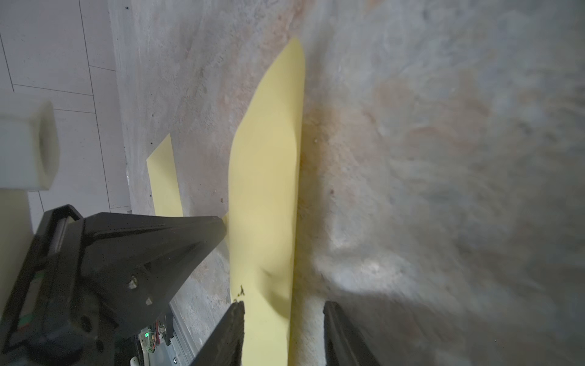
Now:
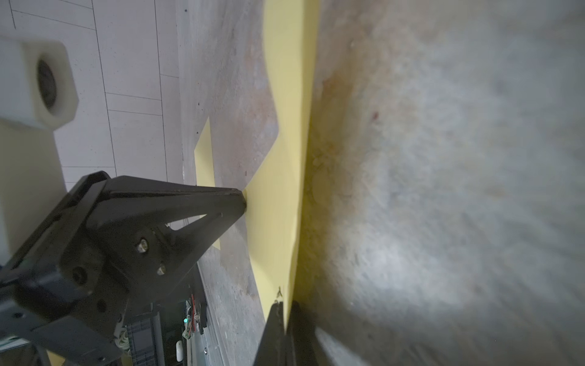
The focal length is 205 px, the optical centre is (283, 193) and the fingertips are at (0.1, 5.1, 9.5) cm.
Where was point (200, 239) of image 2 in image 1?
[184, 266]
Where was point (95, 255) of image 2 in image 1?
[92, 300]
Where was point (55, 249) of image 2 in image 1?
[59, 304]
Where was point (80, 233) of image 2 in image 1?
[77, 283]
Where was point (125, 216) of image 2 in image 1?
[121, 257]
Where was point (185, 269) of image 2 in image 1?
[171, 295]
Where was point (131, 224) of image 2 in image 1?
[123, 265]
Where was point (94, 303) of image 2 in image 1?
[94, 345]
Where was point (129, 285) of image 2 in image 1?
[118, 319]
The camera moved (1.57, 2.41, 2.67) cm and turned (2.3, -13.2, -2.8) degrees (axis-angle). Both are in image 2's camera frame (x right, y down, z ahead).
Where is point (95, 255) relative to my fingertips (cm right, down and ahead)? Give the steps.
In image 1: (92, 300)
Lens distortion: small
Corrected for the turn = (92, 300) rotated by (-2.3, 13.2, 2.8) degrees = (159, 285)
Disparity in x = 159 − 95 = 64 px
Pixels from centre = 159 − 283 = -124 px
Depth = (focal length × move right − pixels from centre × move ahead) ÷ disparity = (205 × 1.57 − (-124) × 2.67) ÷ 64 = (321.85 − (-331.08)) ÷ 64 = 652.93 ÷ 64 = 10.2 cm
Right of the camera ≈ -9.4 cm
Down from the camera ≈ 2.8 cm
From the fingertips = (right, down, depth) − fingertips = (-9.4, 2.8, 10.2) − (0.1, 5.1, 9.5) = (-9.5, -2.3, 0.7) cm
Between the fingers? no
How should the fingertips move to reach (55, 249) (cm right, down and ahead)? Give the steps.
In image 1: (59, 304)
Lens distortion: small
Corrected for the turn = (59, 304) rotated by (-2.3, 13.2, 2.8) degrees = (136, 285)
Disparity in x = 136 − 55 = 81 px
Pixels from centre = 136 − 283 = -147 px
Depth = (focal length × move right − pixels from centre × move ahead) ÷ disparity = (205 × 1.57 − (-147) × 2.67) ÷ 81 = (321.85 − (-392.49)) ÷ 81 = 714.34 ÷ 81 = 8.8 cm
Right of the camera ≈ -9.8 cm
Down from the camera ≈ 2.2 cm
From the fingertips = (right, down, depth) − fingertips = (-9.8, 2.2, 8.8) − (0.1, 5.1, 9.5) = (-9.9, -2.9, -0.7) cm
Between the fingers? no
